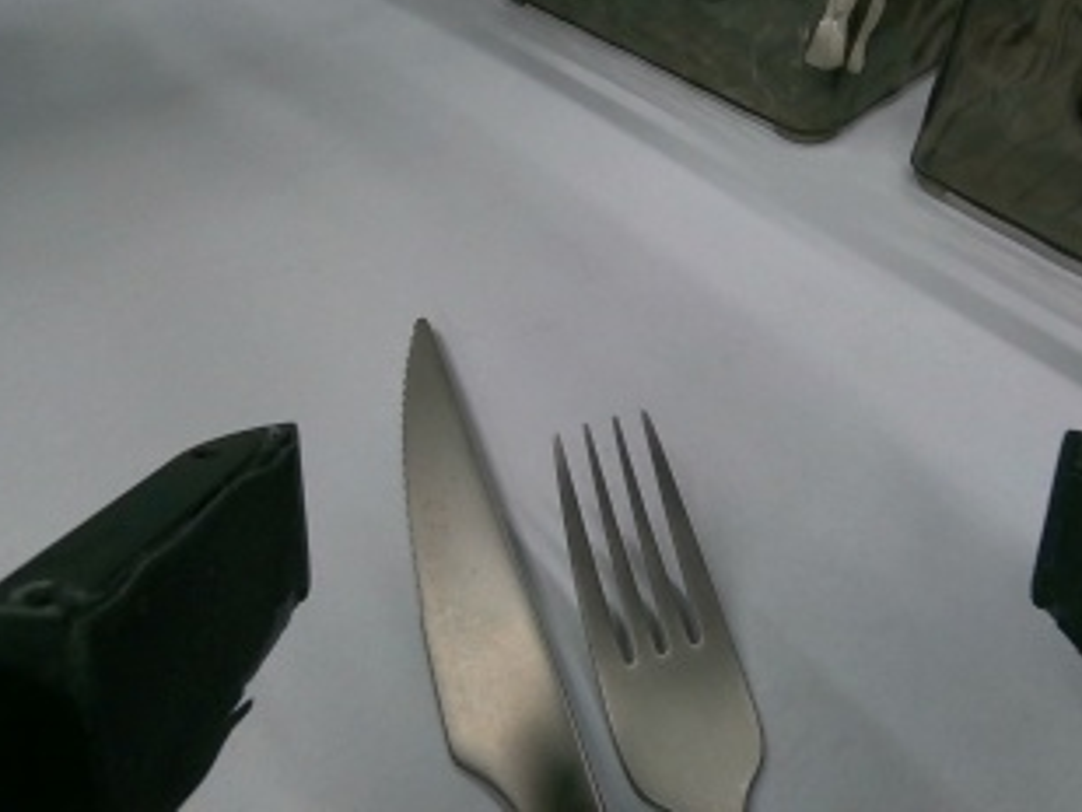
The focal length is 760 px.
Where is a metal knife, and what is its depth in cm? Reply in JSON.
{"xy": [463, 617], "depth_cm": 13.4}
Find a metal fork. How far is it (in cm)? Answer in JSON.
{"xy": [663, 656], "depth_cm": 12.8}
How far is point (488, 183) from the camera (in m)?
0.215
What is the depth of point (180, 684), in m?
0.062
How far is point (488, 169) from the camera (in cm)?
21.9
